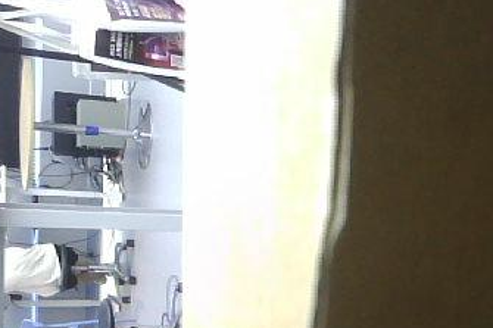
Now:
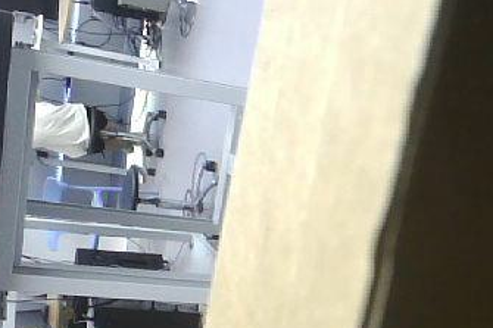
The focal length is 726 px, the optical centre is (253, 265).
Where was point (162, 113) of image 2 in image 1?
[130, 242]
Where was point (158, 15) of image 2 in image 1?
[116, 151]
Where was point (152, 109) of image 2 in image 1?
[120, 239]
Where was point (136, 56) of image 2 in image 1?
[99, 192]
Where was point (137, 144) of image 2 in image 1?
[109, 275]
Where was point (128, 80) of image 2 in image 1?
[93, 221]
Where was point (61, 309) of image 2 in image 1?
out of view
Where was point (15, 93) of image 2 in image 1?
out of view
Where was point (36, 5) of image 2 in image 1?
out of view
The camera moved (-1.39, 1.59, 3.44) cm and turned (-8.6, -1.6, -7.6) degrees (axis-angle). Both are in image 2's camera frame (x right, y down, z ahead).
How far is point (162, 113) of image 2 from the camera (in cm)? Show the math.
Match in image 1: (130, 242)
Lens distortion: small
Corrected for the turn = (130, 242) rotated by (8.6, 1.6, 7.6) degrees = (160, 117)
Parallax in y = 117 − 113 = 4 px, too small to triangulate
Estimated depth ≈ 481.6 cm
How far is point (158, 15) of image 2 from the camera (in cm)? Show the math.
Match in image 1: (116, 151)
Lens distortion: small
Corrected for the turn = (116, 151) rotated by (8.6, 1.6, 7.6) degrees = (156, 20)
Parallax in y = 20 − 15 = 5 px, too small to triangulate
Estimated depth ≈ 474.6 cm
